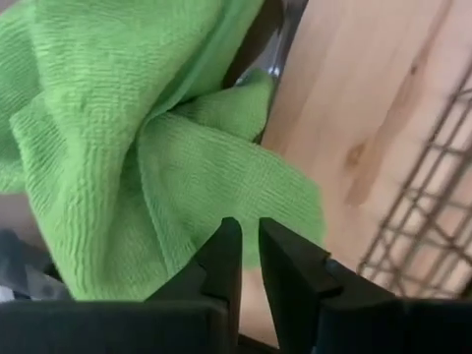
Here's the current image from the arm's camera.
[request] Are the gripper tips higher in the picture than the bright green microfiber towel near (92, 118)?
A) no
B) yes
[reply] A
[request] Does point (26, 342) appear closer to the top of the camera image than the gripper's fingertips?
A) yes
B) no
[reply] B
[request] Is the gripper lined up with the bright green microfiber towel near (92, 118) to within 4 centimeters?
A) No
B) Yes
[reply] A
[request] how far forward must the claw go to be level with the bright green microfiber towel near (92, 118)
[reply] 1.6 centimeters.
